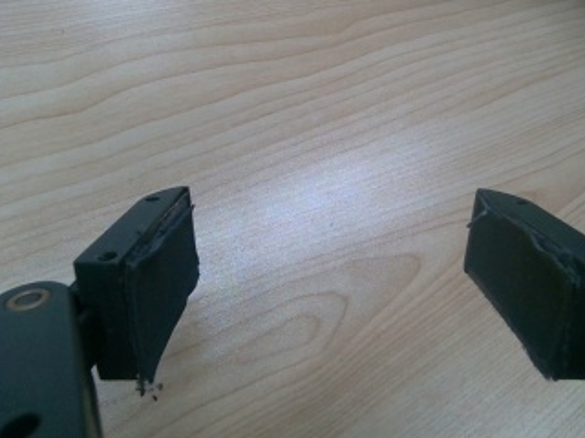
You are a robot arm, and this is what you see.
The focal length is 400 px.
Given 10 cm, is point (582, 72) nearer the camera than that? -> no
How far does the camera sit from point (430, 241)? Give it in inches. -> around 6.4 in
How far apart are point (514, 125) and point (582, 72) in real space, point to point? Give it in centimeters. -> around 8.9 cm
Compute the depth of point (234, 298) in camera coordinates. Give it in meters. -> around 0.136 m
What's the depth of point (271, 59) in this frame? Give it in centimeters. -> around 18.9 cm
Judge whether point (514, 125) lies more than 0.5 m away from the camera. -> no
